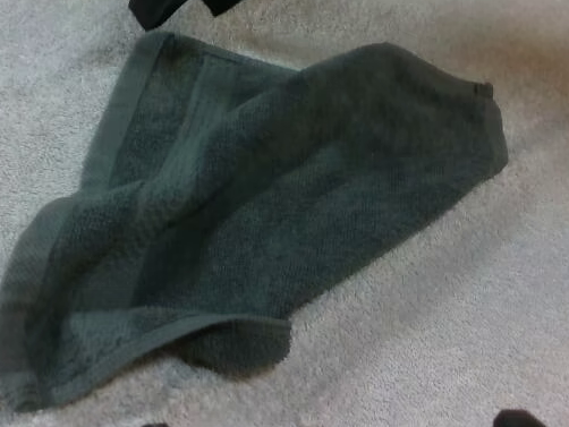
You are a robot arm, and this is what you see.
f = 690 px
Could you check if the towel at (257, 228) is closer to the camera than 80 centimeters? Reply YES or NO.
YES.
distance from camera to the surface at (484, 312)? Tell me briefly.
Looking through the camera, the surface at (484, 312) is about 38.5 centimeters away.
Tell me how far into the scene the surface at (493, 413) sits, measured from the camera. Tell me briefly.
The surface at (493, 413) sits 35.2 centimeters from the camera.
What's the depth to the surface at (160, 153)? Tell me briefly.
The range from the camera to the surface at (160, 153) is 39.6 centimeters.
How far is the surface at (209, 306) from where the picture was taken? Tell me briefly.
From the lens, the surface at (209, 306) is about 35.3 centimeters away.
